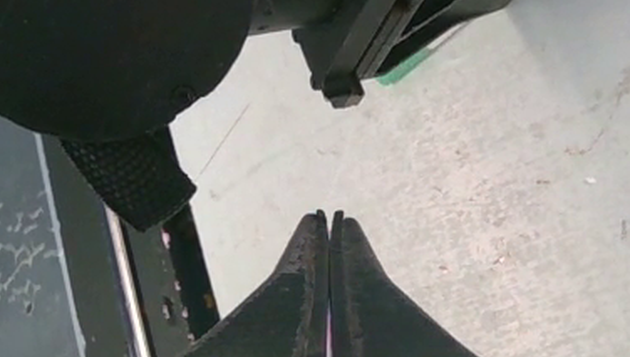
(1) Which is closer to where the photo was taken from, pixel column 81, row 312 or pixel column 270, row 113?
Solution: Pixel column 270, row 113 is closest.
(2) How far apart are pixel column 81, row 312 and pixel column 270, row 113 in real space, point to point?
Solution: About 9.2in.
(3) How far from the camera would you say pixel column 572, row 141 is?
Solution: 11.3in, roughly.
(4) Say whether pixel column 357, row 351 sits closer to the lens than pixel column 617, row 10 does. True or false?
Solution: true
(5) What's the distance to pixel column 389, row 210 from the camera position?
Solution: Roughly 13.8in.
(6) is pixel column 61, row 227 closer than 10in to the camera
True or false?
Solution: false
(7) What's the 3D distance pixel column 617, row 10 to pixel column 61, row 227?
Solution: Around 16.7in, point to point.
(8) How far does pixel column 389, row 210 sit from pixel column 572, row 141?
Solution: Best guess: 3.8in.
